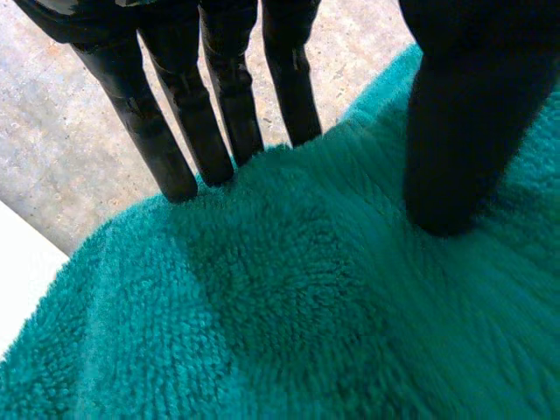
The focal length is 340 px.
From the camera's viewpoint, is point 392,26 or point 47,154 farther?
point 392,26

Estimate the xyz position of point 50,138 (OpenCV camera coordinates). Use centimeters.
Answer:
(-27.5, -8.9, 40.7)

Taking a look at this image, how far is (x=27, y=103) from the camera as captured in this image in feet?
1.323

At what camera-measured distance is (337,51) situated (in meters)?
0.475

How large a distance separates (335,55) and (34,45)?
37.6 cm

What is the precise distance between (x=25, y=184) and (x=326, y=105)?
0.387 metres

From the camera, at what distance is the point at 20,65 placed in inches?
15.85

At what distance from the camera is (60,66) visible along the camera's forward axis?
410 millimetres

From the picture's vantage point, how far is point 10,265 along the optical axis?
1.068ft

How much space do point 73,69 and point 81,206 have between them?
16.7 cm

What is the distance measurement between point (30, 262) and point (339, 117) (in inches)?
15.71

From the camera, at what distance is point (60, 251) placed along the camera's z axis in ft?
1.271

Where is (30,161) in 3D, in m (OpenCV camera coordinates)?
(-0.296, -0.061, 0.402)

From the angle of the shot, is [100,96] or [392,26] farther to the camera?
[392,26]

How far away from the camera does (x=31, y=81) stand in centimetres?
40.4

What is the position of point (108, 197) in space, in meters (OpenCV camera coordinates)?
(-0.211, -0.019, 0.417)

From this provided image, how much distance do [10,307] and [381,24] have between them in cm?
55.6

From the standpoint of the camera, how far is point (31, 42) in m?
0.405

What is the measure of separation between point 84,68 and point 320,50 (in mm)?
304

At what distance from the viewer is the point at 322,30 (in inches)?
18.57
